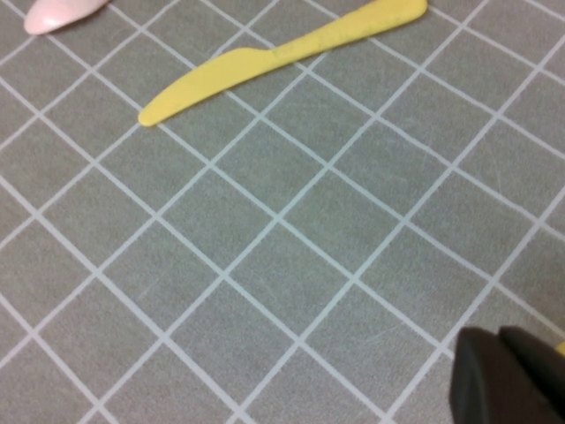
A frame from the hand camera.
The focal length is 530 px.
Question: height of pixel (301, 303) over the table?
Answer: 0.000 m

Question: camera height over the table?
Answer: 0.246 m

